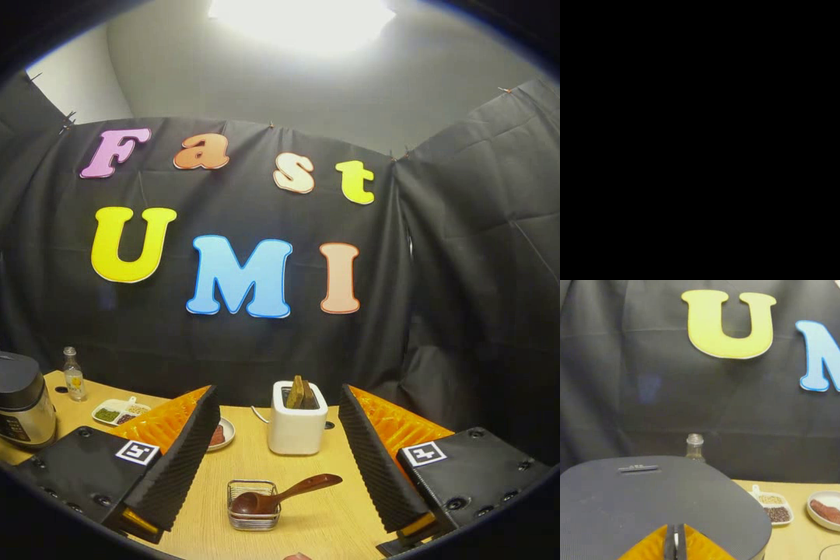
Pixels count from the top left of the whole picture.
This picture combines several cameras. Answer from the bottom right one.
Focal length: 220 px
straight-line distance the rice cooker at (651,512) to the point at (765,498) = 18.0 in
dist the point at (656,287) to the point at (835,433) = 32.5 in
closer to camera (the point at (656,287) vs the rice cooker at (651,512)) = the rice cooker at (651,512)
the point at (765,498) depth estimate = 21.0 in
viewer distance to the point at (613,444) = 25.7 in
